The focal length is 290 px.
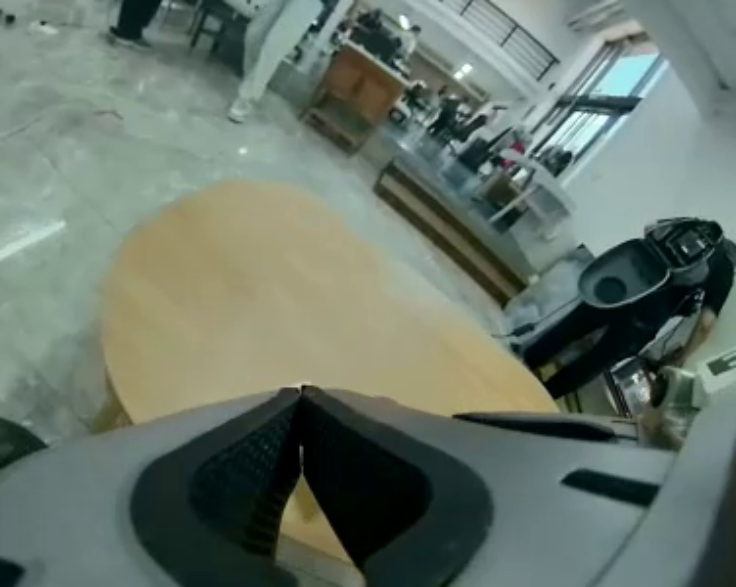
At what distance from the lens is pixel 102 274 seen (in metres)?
0.549

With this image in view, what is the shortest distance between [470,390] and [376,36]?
3.523 meters

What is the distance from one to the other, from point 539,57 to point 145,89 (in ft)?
18.658

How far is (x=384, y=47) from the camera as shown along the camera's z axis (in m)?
2.586

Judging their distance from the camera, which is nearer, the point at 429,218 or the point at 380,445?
the point at 380,445

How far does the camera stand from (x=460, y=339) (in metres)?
0.580

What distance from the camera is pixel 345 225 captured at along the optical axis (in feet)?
1.780

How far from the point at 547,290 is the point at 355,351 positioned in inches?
88.26

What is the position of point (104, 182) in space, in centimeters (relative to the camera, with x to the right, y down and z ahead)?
(-82.6, -33.4, 65.6)

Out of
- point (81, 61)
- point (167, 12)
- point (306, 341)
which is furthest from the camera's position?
point (167, 12)

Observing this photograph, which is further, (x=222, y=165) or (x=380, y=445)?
(x=222, y=165)

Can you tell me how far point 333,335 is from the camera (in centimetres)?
36.4

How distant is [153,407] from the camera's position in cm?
18.4

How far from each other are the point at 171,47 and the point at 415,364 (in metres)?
2.858

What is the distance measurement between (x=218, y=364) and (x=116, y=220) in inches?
29.83

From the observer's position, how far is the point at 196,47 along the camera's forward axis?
1.885m

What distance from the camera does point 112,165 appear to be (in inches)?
27.78

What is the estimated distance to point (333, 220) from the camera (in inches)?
20.82

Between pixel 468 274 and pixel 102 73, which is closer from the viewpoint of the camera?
pixel 102 73

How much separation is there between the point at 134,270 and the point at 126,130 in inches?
45.29

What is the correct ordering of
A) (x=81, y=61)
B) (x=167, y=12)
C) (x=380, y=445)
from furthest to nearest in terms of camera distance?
(x=167, y=12), (x=81, y=61), (x=380, y=445)

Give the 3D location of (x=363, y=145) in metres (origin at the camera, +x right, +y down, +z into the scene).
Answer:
(-0.001, -1.339, 2.515)

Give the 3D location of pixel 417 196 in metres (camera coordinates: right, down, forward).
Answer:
(0.433, -0.788, 2.414)
